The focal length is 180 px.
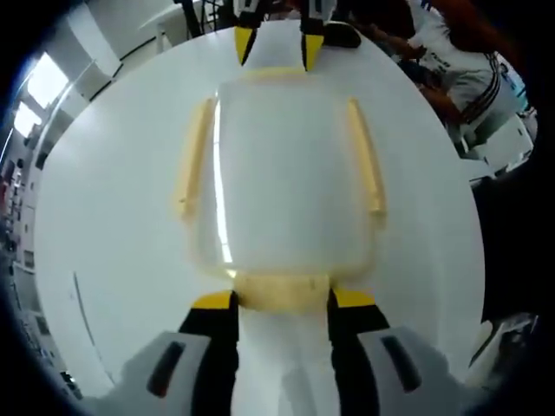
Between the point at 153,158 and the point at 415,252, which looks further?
the point at 153,158

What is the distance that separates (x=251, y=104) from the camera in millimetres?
161

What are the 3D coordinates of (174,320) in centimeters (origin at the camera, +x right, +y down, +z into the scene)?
(-9.2, 9.7, 11.6)

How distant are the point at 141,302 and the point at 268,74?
0.280m

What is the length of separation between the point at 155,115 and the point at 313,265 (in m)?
0.246

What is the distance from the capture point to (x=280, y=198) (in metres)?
0.137

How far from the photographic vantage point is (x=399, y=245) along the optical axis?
0.126 metres

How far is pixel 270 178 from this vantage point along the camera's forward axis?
141 mm

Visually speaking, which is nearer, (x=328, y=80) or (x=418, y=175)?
(x=418, y=175)

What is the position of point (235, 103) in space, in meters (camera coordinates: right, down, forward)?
(-0.046, -0.107, 0.162)

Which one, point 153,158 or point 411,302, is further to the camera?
point 153,158

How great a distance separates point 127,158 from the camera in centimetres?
15.7

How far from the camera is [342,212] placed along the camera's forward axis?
0.433ft

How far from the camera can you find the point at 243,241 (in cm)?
13.0

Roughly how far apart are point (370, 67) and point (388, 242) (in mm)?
244

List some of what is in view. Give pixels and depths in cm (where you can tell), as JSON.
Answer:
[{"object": "clear storage box", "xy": [290, 178]}, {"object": "long side latches", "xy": [195, 157], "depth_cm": 14.7}, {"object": "white counter", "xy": [113, 217]}]

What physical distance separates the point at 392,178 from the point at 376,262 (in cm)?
7.4

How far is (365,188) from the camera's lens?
0.136 metres
